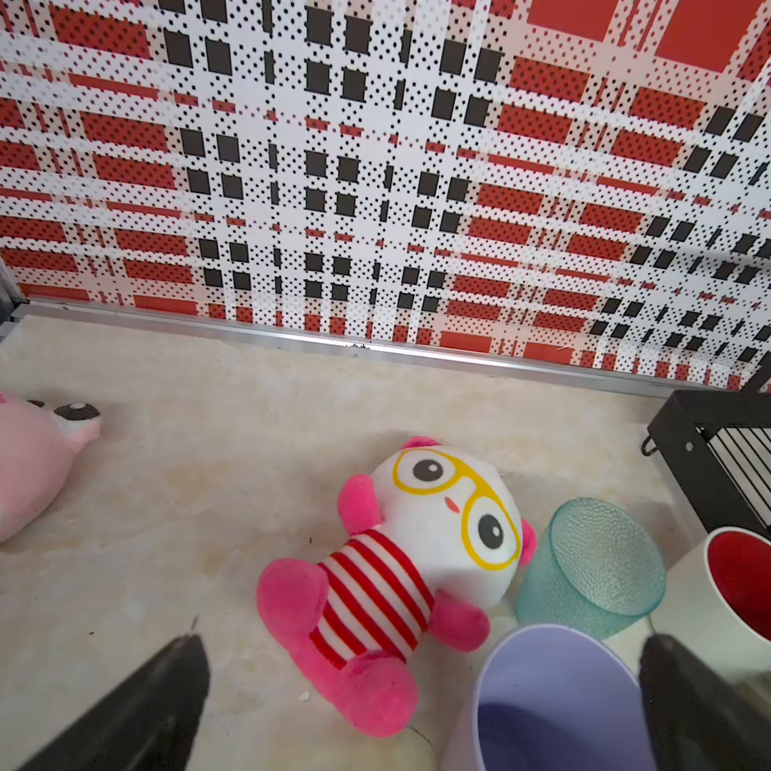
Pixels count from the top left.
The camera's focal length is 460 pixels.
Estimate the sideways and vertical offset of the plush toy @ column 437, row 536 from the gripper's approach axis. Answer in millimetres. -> right by 12 mm, down by 122 mm
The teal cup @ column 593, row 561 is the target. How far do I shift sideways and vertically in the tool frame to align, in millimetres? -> right by 109 mm, down by 124 mm
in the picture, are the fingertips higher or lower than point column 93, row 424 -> lower
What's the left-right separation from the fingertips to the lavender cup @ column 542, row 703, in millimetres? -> right by 71 mm
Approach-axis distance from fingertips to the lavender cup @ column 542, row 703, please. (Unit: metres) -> 0.098 m
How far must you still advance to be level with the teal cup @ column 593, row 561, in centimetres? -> 15.0 cm
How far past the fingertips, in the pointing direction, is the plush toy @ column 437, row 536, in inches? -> 6.6 in
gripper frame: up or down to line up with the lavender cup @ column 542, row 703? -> down
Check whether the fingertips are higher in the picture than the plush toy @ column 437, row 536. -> no
